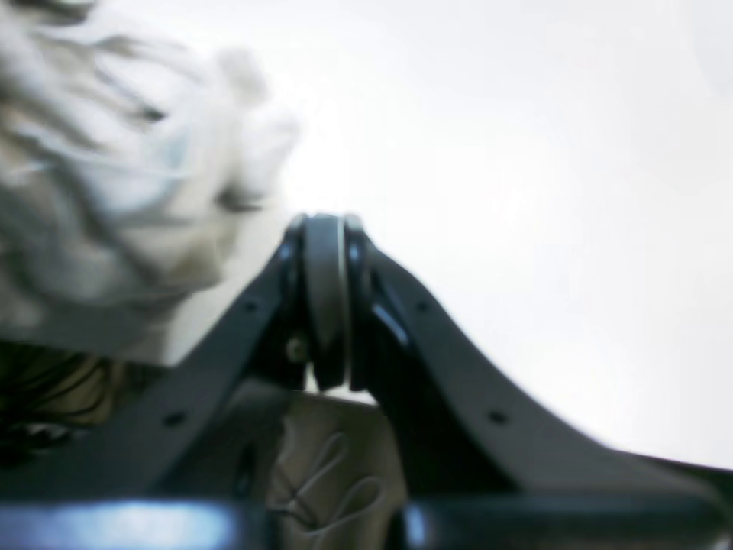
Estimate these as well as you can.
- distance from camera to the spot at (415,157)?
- 0.237 metres
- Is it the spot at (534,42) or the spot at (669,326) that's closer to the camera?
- the spot at (669,326)
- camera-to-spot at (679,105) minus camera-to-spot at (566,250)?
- 0.043 metres
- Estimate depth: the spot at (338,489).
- 0.811 metres
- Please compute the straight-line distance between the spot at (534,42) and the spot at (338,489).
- 0.796 metres
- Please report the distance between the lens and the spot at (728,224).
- 0.248 metres
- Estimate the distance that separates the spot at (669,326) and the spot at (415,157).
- 0.158 metres
